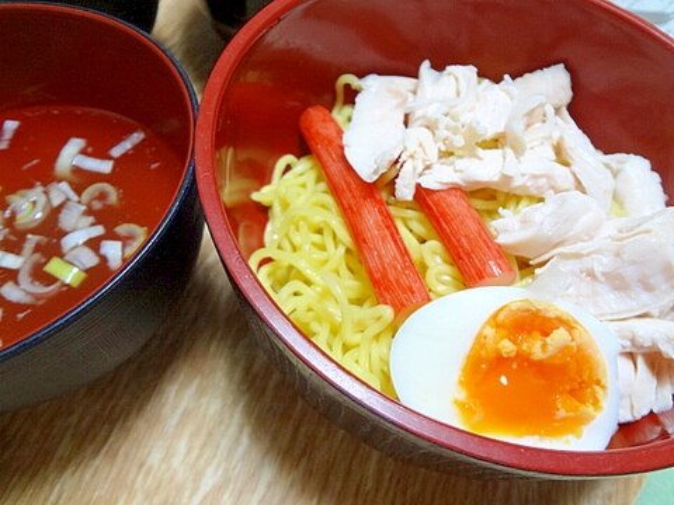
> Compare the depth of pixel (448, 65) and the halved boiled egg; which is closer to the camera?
the halved boiled egg
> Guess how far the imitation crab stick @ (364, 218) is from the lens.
12.9 inches
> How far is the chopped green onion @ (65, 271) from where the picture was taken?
12.7 inches
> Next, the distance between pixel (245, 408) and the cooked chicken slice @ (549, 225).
4.0 inches
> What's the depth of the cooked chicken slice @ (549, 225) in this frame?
12.6 inches
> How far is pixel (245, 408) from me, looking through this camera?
12.8 inches
